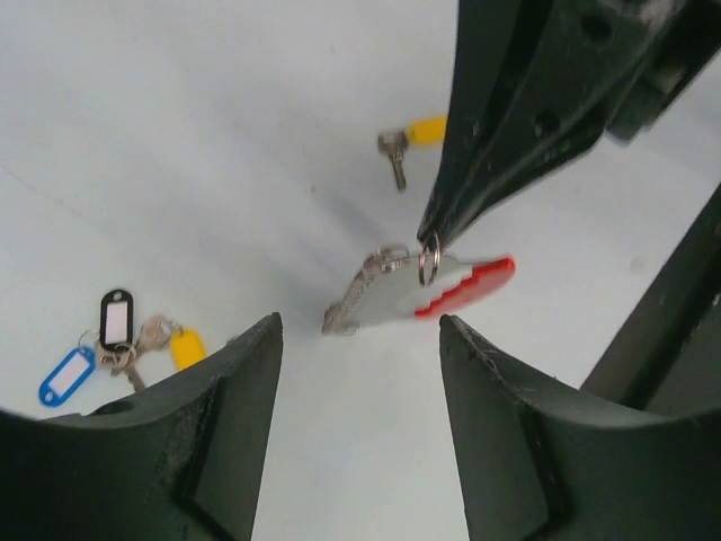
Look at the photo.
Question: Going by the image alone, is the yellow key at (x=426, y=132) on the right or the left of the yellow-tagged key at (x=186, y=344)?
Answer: Right

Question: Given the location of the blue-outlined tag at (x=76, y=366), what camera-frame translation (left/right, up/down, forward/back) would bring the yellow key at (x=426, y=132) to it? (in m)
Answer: Left 0.256 metres, down 0.181 metres and back 0.045 metres

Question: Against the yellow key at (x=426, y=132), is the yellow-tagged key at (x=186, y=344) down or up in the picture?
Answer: Down

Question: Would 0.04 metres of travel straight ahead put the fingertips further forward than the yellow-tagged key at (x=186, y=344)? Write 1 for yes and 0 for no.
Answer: 0

